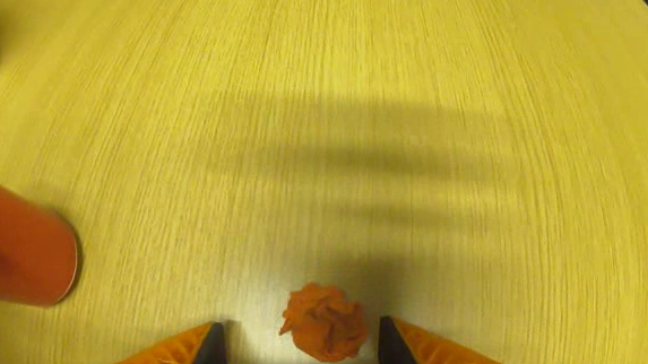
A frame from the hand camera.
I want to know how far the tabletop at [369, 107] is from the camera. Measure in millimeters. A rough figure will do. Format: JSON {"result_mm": 185}
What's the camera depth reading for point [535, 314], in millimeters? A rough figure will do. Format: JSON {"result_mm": 141}
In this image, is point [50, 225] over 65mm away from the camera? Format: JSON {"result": true}
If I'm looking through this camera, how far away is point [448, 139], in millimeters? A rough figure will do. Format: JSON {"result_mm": 178}
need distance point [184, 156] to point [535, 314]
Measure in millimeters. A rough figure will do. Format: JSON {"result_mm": 194}
